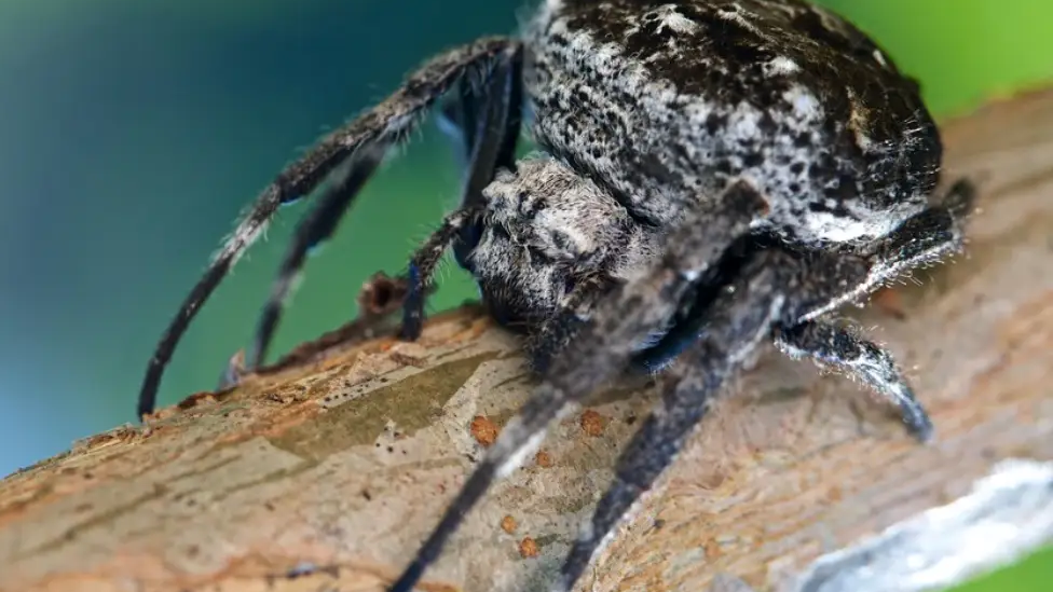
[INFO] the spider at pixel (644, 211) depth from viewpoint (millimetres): 42
